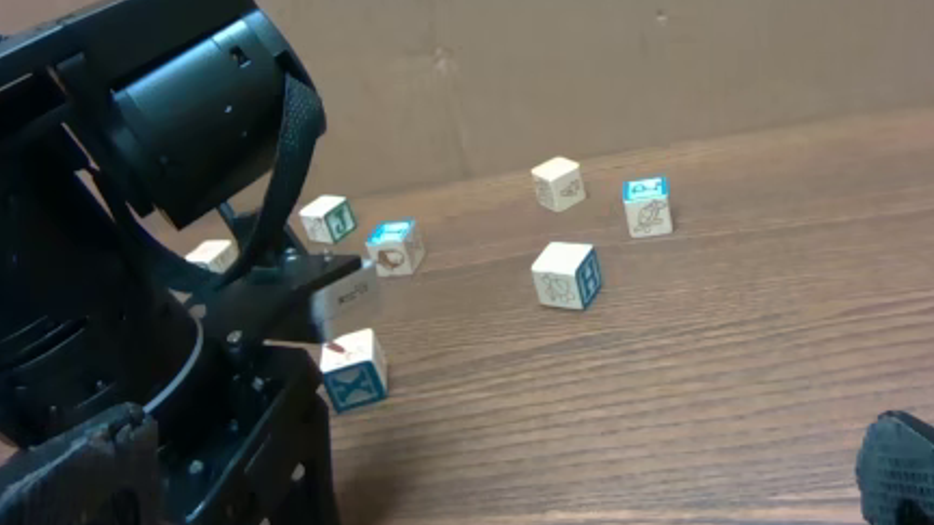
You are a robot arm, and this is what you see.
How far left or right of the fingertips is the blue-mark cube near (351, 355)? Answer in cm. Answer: left: 10.0
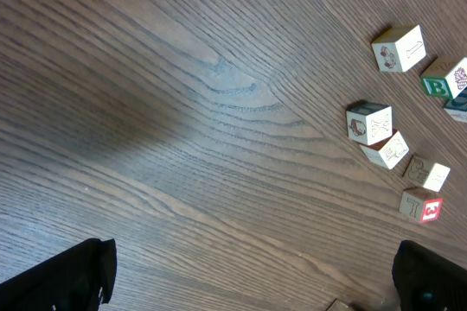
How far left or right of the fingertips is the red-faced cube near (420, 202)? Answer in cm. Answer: right: 20.9
